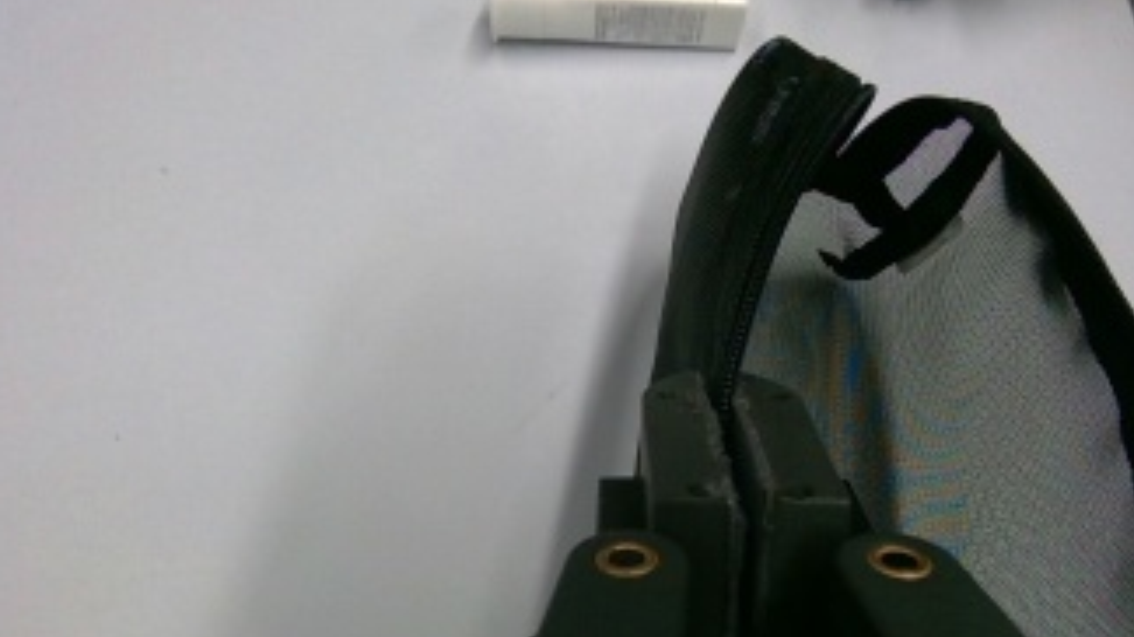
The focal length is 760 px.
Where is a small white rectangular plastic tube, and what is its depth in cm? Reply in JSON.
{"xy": [656, 8], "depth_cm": 26.1}
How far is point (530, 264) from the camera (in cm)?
22.6
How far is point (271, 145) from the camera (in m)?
0.242
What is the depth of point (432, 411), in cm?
20.1
